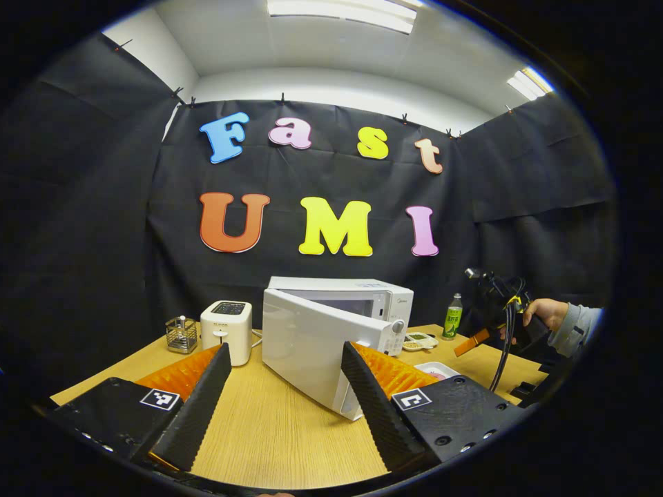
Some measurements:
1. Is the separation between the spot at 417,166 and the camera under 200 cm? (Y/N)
Y
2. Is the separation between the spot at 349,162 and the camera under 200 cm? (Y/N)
Y
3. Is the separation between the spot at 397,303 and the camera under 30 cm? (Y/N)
N
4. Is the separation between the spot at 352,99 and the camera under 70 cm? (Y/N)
N
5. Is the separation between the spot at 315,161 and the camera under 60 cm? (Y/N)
N
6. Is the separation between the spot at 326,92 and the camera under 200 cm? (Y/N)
Y
